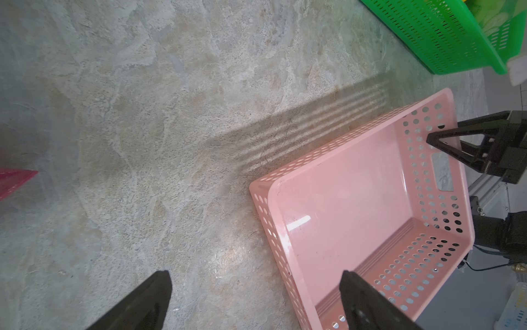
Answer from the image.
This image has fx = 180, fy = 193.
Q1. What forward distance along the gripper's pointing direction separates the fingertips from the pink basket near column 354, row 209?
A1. 18.6 cm.

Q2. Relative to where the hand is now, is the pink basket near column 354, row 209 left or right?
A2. Right.

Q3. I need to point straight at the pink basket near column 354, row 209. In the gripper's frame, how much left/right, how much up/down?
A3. 16.2 cm to the right, then 10.4 cm down.

